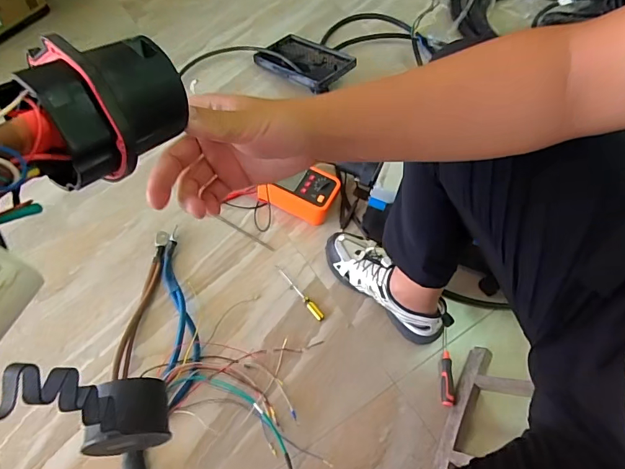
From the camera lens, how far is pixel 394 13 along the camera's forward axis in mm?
1447

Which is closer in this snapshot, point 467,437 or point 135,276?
point 467,437

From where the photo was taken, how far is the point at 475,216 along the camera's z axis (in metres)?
0.461

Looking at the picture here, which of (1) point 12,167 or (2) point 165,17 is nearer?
(1) point 12,167

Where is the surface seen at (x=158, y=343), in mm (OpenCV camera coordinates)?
(-281, 200, 769)

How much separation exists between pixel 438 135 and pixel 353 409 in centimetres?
55.0

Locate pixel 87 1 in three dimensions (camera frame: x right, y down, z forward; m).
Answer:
(-0.692, -0.717, 1.296)

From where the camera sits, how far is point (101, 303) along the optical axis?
2.664 feet

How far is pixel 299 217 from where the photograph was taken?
948 mm

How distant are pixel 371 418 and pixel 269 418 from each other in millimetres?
178

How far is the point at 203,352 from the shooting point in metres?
0.763

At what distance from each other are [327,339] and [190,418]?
10.90 inches

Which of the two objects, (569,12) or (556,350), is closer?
(556,350)

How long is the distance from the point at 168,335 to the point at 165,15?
101.9 cm

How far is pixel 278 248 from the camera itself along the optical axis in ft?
2.968

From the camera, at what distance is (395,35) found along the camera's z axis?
52.88 inches

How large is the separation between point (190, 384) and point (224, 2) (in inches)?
46.06

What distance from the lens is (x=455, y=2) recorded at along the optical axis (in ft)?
4.724

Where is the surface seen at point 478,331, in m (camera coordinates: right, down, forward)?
(0.339, 0.197, 0.856)

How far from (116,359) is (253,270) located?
296 millimetres

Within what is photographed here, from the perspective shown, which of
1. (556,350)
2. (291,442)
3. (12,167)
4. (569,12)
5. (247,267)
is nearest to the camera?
(12,167)

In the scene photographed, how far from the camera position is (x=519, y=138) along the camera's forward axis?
355mm

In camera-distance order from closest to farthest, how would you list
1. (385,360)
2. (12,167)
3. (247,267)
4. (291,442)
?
(12,167) → (291,442) → (385,360) → (247,267)
